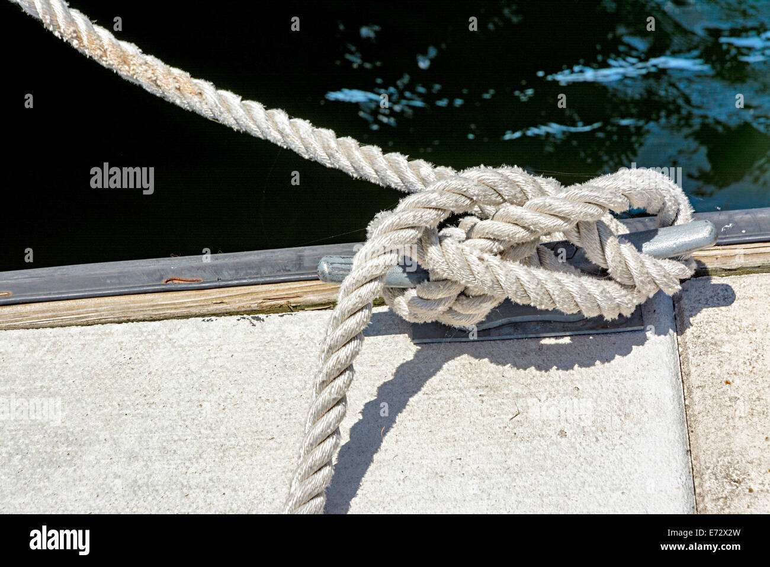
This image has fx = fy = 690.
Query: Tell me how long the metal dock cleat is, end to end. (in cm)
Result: 29.3 cm.
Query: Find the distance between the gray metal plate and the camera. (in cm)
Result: 51.7 cm.
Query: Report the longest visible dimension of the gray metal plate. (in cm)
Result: 17.3 cm.
